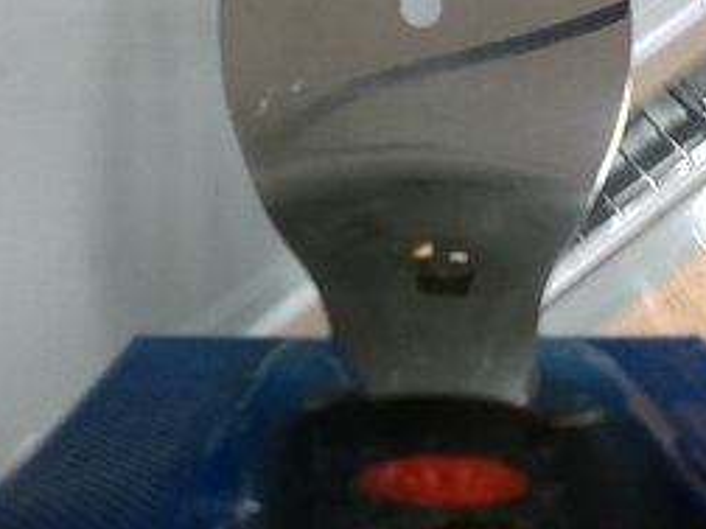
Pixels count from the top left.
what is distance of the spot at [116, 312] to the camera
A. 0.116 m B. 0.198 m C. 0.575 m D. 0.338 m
B. 0.198 m
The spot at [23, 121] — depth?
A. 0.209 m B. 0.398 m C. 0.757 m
A. 0.209 m
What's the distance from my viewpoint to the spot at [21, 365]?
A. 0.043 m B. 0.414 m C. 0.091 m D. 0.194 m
D. 0.194 m
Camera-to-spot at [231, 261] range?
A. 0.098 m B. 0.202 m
B. 0.202 m
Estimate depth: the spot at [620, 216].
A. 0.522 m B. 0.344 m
B. 0.344 m
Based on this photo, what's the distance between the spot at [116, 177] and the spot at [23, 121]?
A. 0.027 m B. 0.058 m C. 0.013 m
A. 0.027 m
